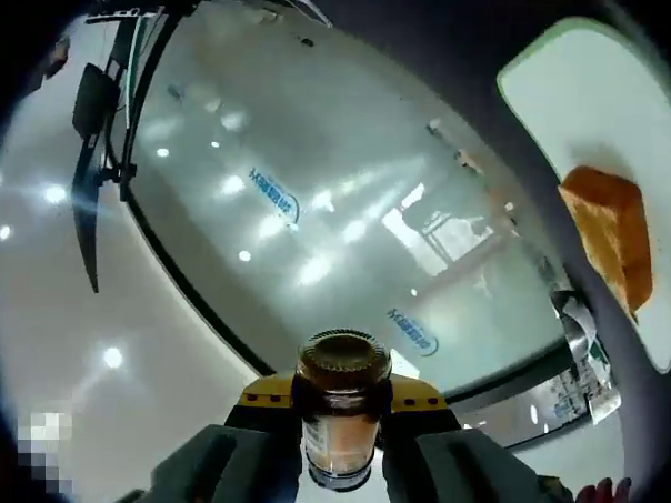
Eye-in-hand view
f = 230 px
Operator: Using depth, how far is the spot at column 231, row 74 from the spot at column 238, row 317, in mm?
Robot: I get 1114 mm.
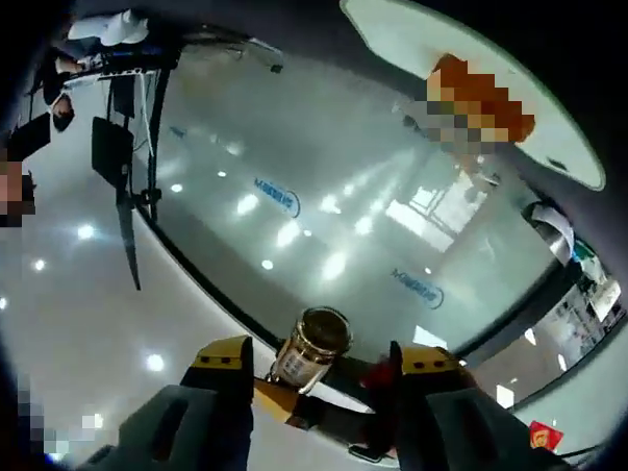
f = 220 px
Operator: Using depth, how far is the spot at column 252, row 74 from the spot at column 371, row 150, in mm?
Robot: I get 582 mm.
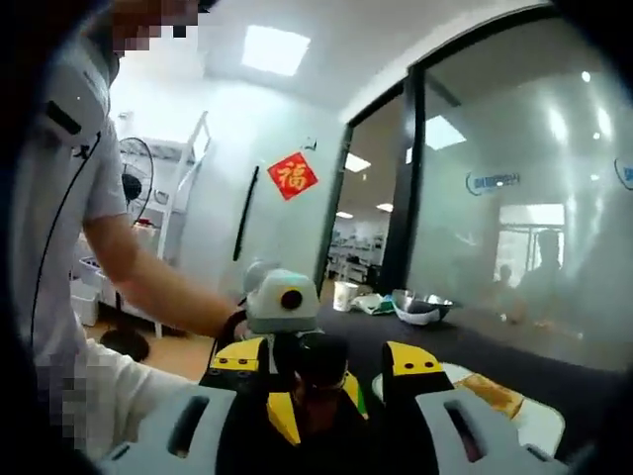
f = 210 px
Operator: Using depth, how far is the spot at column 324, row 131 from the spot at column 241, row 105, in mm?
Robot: I get 843 mm.
